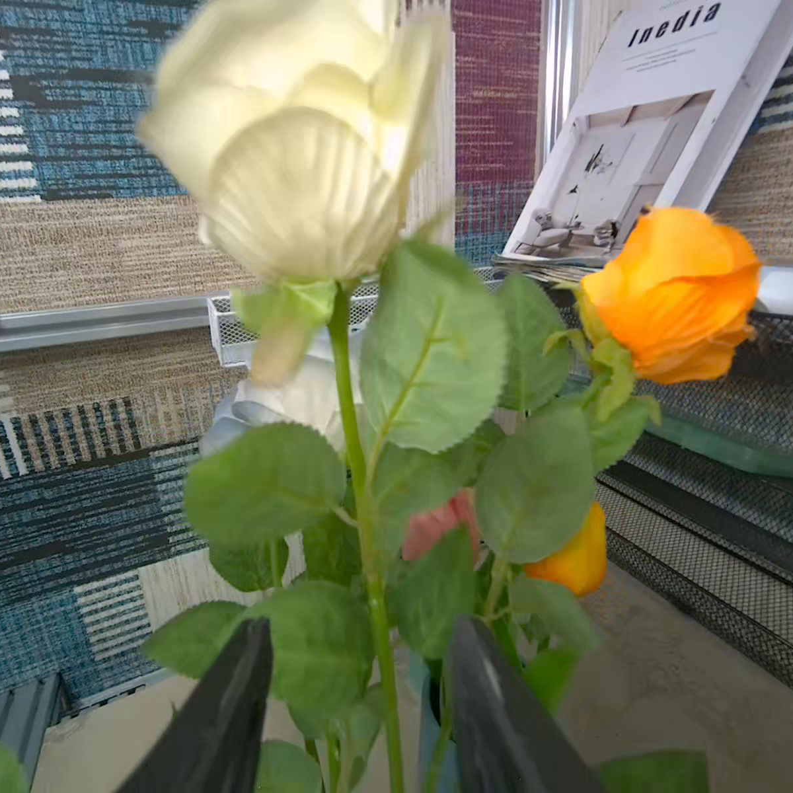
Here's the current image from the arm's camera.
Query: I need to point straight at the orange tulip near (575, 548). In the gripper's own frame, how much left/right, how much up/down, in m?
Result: right: 0.087 m, down: 0.047 m
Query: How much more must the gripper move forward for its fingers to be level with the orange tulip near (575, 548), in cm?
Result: roughly 7.5 cm
